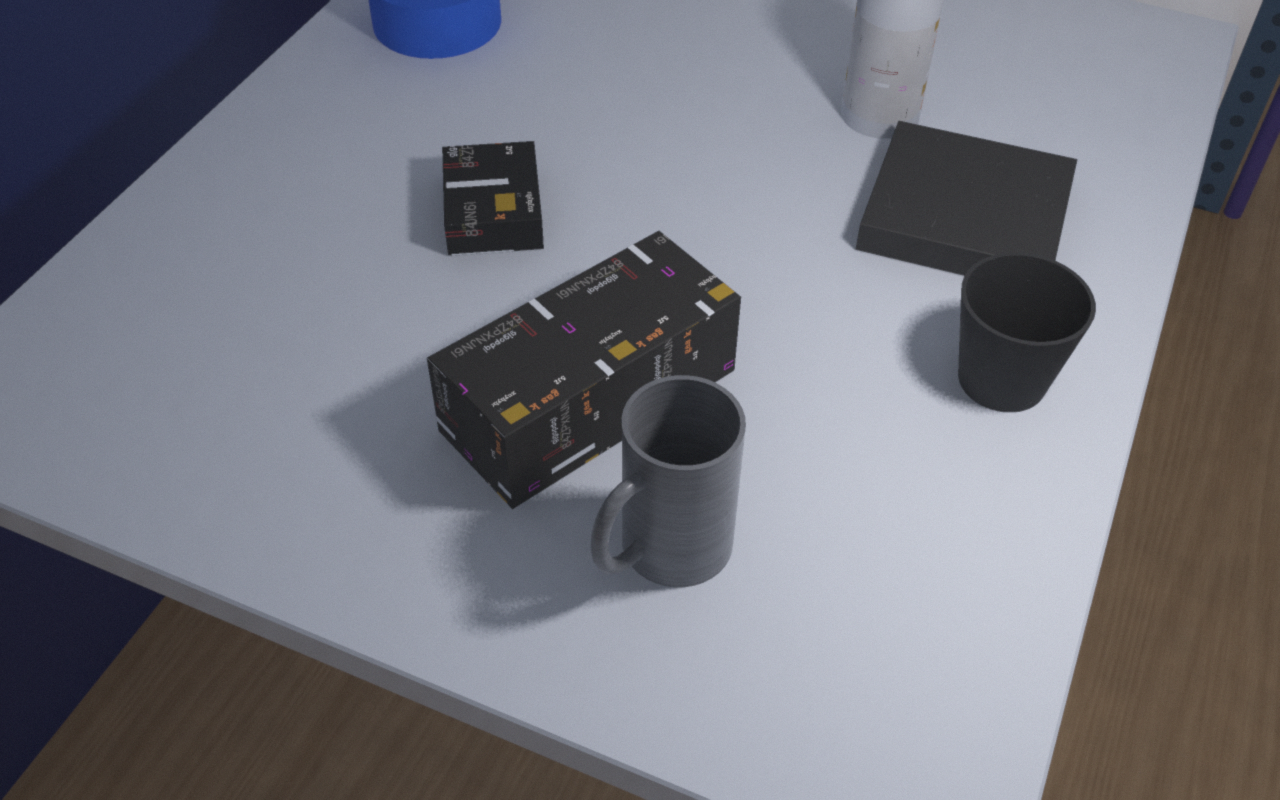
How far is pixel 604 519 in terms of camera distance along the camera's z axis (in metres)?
0.712

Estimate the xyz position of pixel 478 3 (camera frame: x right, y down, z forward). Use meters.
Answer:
(-0.135, -0.333, 1.116)

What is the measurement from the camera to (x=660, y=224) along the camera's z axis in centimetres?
99.7

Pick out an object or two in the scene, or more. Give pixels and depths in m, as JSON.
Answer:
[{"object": "cup", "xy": [1022, 313], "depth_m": 0.890}, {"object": "box", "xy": [964, 200], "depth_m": 0.978}]

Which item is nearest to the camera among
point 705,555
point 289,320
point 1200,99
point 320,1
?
point 705,555

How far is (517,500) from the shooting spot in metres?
0.818

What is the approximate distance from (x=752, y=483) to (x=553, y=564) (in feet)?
0.450

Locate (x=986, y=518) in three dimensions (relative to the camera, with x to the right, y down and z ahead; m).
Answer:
(0.214, 0.073, 0.820)

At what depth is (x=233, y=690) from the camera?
1.536 meters

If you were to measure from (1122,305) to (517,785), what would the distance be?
0.859m

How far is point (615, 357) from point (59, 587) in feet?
2.925

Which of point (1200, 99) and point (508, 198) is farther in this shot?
point (1200, 99)

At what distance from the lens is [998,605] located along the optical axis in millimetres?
779

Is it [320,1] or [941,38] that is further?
[320,1]

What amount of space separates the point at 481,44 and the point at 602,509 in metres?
0.579

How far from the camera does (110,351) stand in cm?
90.6

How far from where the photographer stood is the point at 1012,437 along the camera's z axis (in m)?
0.863

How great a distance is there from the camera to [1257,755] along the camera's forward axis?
1.494 meters
